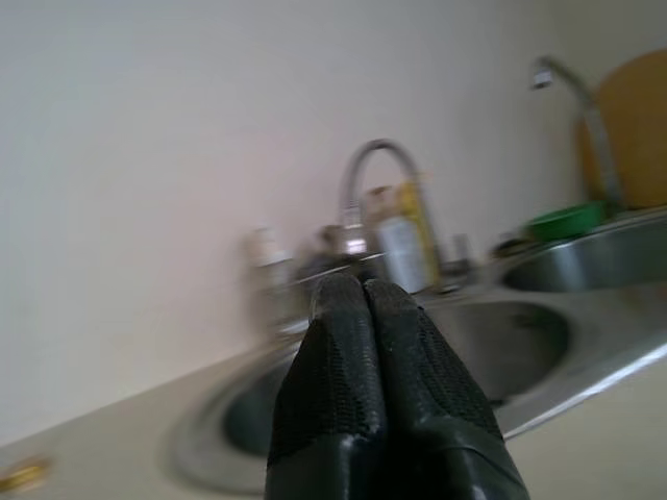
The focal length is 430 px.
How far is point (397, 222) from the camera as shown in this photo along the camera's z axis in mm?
665

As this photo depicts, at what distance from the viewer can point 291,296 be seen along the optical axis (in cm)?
61.0

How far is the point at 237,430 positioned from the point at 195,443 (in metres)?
0.061

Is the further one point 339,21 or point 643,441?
point 339,21

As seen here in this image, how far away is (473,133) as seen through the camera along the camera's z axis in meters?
0.821

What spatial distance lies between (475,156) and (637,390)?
25.34 inches

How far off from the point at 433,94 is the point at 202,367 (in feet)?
2.069

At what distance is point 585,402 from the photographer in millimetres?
239

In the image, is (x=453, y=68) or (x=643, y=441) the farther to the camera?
(x=453, y=68)

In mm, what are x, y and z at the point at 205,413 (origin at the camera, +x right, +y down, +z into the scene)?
(-129, 162, 419)

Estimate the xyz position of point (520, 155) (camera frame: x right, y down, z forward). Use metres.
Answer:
(0.369, -0.189, 0.849)

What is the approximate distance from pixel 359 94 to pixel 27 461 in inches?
27.72

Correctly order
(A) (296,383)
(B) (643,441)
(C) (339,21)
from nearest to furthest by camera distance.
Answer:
(A) (296,383)
(B) (643,441)
(C) (339,21)

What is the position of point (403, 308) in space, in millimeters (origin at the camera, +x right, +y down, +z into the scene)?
(12, 11, 77)

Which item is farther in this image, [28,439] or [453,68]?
[453,68]

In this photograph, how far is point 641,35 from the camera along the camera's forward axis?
2.642 feet

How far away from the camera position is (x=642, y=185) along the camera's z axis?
800 millimetres

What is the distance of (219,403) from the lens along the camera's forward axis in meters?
0.436

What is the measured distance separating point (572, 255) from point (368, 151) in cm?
43.1

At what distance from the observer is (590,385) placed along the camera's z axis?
0.840 ft

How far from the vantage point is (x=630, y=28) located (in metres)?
0.813

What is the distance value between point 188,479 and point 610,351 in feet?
1.008

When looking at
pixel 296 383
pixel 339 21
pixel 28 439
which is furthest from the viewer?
pixel 339 21
